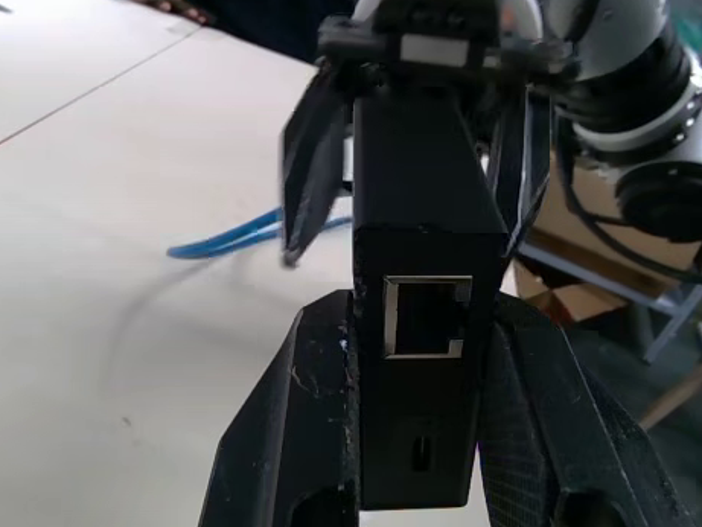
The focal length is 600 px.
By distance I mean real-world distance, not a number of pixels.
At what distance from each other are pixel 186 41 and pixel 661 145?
562 mm

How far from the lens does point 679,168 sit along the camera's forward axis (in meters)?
0.29

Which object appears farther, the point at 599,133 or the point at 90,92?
the point at 90,92

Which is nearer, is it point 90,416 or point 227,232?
point 90,416

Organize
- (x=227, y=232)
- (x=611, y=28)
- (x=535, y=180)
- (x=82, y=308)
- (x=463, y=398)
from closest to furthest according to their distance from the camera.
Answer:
(x=463, y=398) → (x=535, y=180) → (x=611, y=28) → (x=82, y=308) → (x=227, y=232)

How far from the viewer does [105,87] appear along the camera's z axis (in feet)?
1.70

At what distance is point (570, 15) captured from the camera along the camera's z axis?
0.25m

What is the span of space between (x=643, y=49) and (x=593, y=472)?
0.25 m

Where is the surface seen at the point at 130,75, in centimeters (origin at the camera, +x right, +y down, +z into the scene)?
(-20.4, -17.4, 55.3)

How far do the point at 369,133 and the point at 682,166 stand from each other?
0.787ft

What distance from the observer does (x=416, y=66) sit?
0.526 feet

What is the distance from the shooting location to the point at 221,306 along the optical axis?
33.9 centimetres

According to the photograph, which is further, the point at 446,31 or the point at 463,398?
the point at 446,31

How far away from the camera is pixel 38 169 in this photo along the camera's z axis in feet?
1.28

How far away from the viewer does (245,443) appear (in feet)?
0.21

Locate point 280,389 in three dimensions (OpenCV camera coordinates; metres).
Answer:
(-0.008, 0.015, 0.072)

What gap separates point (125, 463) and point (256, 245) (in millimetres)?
175

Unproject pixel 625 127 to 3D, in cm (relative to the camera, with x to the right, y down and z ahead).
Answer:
(13.2, -6.6, 28.5)

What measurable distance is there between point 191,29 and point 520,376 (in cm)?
75.6

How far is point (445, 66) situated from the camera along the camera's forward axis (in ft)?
0.52

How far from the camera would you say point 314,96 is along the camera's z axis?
165mm

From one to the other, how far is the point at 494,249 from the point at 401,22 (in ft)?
0.35

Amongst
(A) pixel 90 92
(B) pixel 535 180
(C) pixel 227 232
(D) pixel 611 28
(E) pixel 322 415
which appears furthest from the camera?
(A) pixel 90 92
